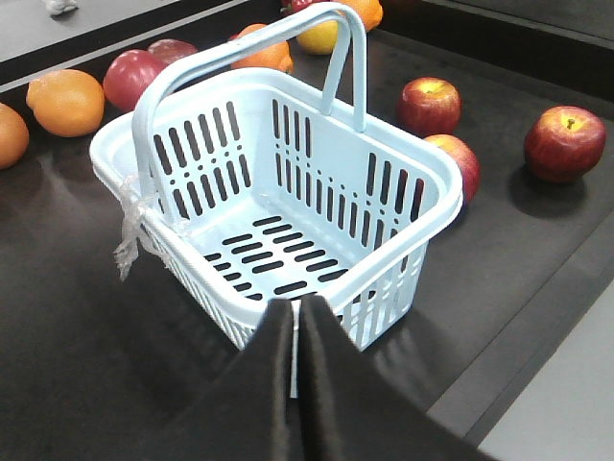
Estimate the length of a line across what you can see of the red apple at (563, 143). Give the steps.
Real span ≈ 8.2 cm
Endpoints: (553, 182), (574, 107)
Span in pixels = √((574 - 553)² + (182 - 107)²) = 78 px
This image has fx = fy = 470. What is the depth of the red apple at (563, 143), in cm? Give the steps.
Distance from the camera = focal length × real span / span in pixels = 470 × 8.2 / 78 = 49.4 cm
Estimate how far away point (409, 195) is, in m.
0.373
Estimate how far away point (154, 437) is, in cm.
6.1
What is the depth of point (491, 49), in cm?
73.5
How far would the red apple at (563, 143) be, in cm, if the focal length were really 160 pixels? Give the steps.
Distance from the camera = focal length × real span / span in pixels = 160 × 8.2 / 78 = 16.8 cm
